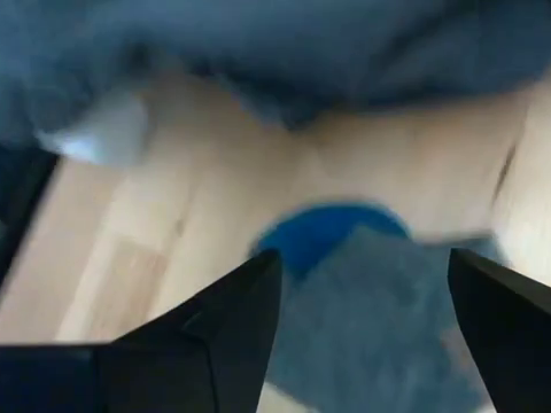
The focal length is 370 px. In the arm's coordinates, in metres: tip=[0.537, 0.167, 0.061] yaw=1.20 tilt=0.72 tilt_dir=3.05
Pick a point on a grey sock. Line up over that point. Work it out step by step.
Grey sock: at (366, 310)
Going straight down, the gripper lands at: (380, 282)
Offset right in the image ≈ -0.005 m
Offset up in the image ≈ -0.011 m
Image right, in the arm's axes = (cos(yaw), sin(yaw)) = (cos(1.20), sin(1.20)) = (0.362, 0.932)
Image up, in the arm's axes = (-sin(yaw), cos(yaw)) = (-0.932, 0.362)
Move = offset right × image right + offset up × image up = -0.005 × (0.362, 0.932) + (-0.011) × (-0.932, 0.362) = (0.008, -0.009) m
New position = tip + move = (0.537, 0.167) + (0.008, -0.009) = (0.545, 0.158) m
Length of the move = √(0.008² + (-0.009)²) = 0.012 m
Lined up already (within 0.02 m)? 0.012 < 0.02, so yes
